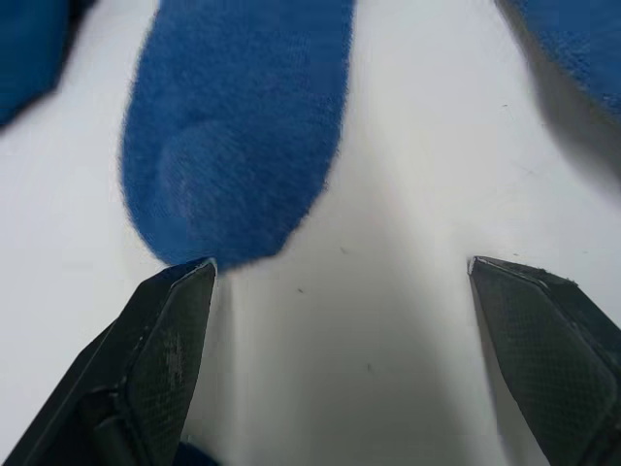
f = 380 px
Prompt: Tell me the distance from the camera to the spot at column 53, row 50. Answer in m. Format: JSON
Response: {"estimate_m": 0.178}

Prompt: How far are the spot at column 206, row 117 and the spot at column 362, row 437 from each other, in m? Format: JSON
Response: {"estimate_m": 0.103}

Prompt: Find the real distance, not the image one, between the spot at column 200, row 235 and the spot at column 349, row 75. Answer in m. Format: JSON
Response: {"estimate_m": 0.074}

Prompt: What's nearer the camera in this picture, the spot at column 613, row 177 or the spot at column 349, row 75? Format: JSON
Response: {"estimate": "spot at column 613, row 177"}

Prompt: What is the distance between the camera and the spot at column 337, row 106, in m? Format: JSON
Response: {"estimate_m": 0.126}

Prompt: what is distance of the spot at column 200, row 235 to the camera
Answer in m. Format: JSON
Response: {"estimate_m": 0.116}

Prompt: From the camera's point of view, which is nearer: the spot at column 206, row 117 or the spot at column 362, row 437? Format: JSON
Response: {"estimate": "spot at column 362, row 437"}

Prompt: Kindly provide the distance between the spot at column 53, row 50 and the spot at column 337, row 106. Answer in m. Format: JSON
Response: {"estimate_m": 0.147}

